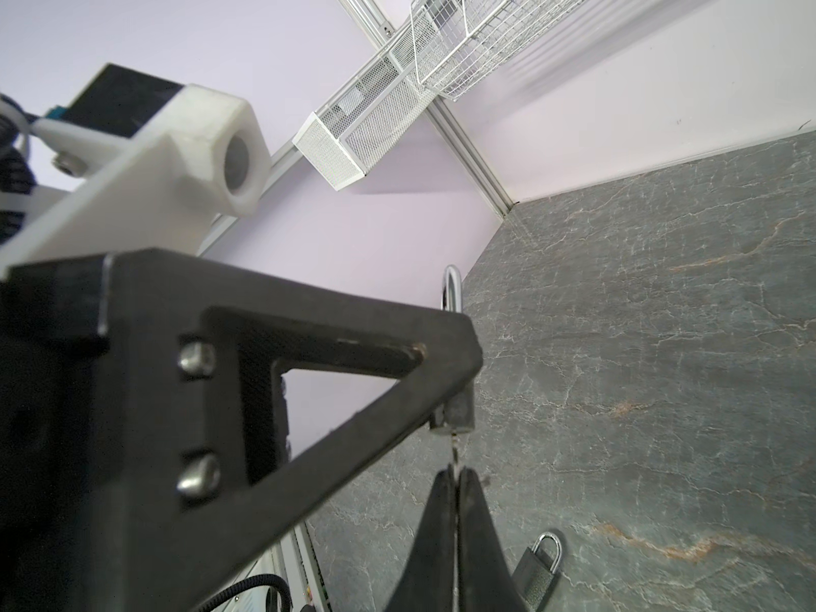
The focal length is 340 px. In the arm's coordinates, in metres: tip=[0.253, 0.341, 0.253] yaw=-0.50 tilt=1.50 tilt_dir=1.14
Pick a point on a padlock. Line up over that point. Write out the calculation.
Padlock: at (535, 579)
Going straight down, the gripper lands at: (450, 491)
Gap right in the picture ≈ -0.103 m (as if seen from straight overhead; perspective puts the point's pixel right of the landing spot)
Gap up in the picture ≈ 0.067 m (as if seen from straight overhead; perspective puts the point's pixel below the landing spot)
Picture right, in the arm's axes = (cos(yaw), sin(yaw)) = (cos(-0.50), sin(-0.50)) = (0.878, -0.479)
Picture up, in the arm's axes = (-sin(yaw), cos(yaw)) = (0.479, 0.878)
Move = gap right × picture right + gap up × picture up = -0.103 × (0.878, -0.479) + 0.067 × (0.479, 0.878) = (-0.058, 0.108) m
Target = tip + move = (0.253, 0.341) + (-0.058, 0.108) = (0.195, 0.449) m
Distance to move = √((-0.058)² + 0.108²) = 0.123 m
Lined up before moving (within 0.02 m)? 0.123 ≥ 0.02, so no
